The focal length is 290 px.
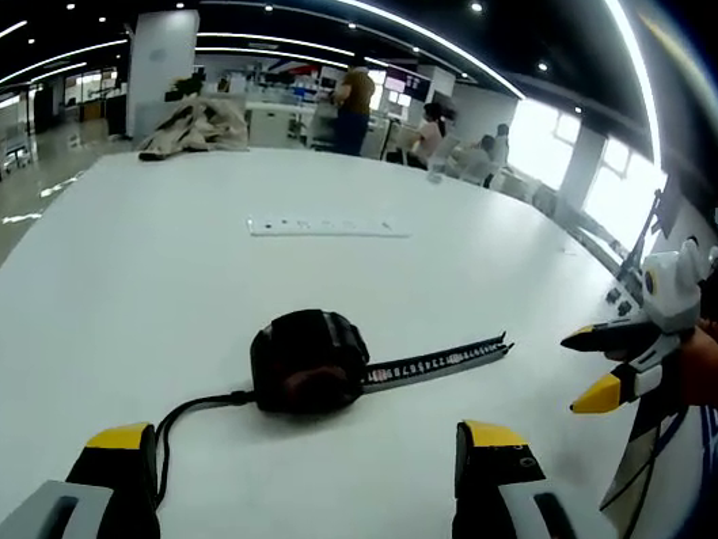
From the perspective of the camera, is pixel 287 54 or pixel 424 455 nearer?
pixel 424 455

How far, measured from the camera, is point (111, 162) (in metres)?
0.566

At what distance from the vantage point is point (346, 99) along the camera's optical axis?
2696 mm

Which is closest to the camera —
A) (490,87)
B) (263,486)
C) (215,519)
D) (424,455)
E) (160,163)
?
(215,519)

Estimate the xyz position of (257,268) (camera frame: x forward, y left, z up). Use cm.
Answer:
(35.2, 13.0, 0.2)

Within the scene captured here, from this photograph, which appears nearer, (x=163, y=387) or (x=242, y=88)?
(x=163, y=387)

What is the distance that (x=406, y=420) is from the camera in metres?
0.234

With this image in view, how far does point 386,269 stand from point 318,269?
0.107 metres

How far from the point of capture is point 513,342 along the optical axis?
35.2 centimetres

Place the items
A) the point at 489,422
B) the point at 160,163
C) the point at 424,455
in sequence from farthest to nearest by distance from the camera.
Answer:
the point at 160,163 → the point at 489,422 → the point at 424,455

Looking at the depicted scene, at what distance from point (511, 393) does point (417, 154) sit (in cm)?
308.6

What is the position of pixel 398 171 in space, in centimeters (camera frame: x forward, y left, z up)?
(105.2, -15.6, 37.2)

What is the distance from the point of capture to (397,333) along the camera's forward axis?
1.066 feet

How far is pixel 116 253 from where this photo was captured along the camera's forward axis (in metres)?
0.292

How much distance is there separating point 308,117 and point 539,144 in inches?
160.51

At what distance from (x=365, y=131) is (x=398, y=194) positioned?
2.533m

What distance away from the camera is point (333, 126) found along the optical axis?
302.2 centimetres

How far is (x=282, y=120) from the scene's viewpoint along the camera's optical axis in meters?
2.904

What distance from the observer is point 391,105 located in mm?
3482

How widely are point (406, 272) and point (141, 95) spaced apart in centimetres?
558.6

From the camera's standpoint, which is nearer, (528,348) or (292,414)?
(292,414)

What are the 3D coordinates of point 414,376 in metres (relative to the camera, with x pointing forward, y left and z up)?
(0.272, -0.058, -0.106)

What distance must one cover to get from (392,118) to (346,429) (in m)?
4.000
